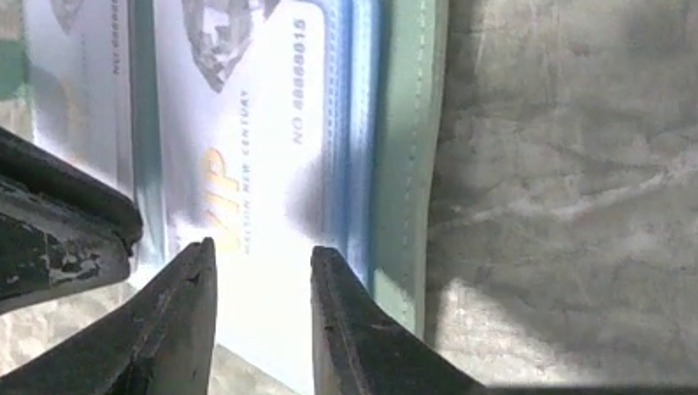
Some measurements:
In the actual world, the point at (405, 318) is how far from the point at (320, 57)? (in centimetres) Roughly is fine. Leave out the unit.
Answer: 5
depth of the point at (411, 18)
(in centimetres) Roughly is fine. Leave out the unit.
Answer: 13
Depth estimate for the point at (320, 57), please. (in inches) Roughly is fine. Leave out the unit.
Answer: 6
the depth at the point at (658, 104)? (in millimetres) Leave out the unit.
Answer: 117
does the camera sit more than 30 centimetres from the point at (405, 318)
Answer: no
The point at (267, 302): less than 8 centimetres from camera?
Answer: no
